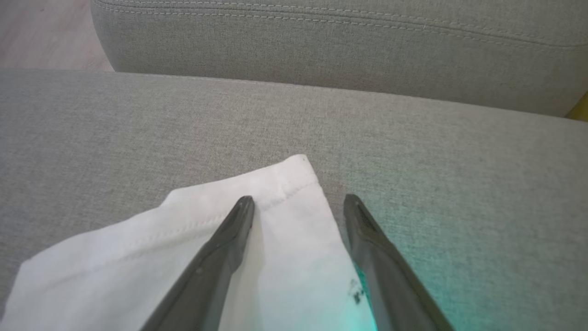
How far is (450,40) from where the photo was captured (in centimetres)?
19.1

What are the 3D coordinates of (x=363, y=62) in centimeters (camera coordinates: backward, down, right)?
(-21.6, -9.5, 6.5)

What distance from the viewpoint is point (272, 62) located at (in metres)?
0.233

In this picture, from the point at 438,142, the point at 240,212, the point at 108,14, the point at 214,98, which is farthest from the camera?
the point at 108,14

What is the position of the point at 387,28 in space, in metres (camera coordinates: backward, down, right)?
(-0.195, -0.114, 0.078)

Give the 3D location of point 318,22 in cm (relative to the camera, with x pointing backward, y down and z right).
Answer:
(-20.3, -12.2, 2.1)

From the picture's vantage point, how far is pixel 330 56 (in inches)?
8.63

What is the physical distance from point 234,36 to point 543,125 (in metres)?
0.241

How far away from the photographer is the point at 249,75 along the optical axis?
245mm

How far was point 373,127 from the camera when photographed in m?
0.123

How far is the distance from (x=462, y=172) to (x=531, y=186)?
0.032 m

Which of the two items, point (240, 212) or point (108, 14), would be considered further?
point (108, 14)

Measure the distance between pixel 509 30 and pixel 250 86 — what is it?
8.31 inches

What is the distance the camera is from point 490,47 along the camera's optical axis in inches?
7.39

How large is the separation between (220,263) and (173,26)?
0.815 ft

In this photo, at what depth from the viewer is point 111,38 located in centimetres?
25.0

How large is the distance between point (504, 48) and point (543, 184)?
14.8 cm

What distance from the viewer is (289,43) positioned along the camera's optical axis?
218 millimetres

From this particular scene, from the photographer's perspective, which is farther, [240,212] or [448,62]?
[448,62]

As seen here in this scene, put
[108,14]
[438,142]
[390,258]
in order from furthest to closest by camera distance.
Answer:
[108,14]
[438,142]
[390,258]

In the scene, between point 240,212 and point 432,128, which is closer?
point 240,212

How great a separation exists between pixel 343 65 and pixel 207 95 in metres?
0.138

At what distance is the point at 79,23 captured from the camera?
0.800m
